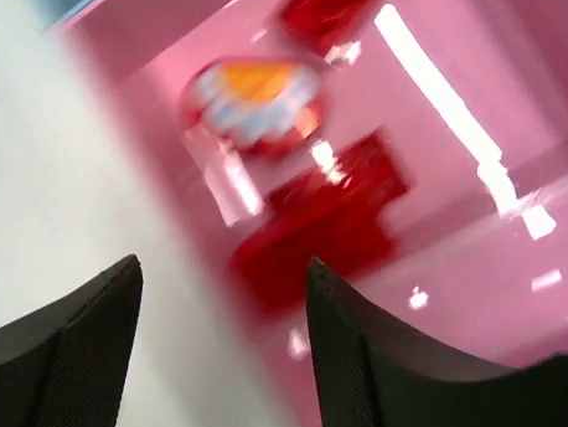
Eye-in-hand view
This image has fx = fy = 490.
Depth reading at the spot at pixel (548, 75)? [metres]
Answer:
About 0.226m
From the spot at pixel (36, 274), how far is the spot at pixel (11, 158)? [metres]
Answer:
About 0.071m
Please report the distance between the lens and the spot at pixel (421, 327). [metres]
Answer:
About 0.244m
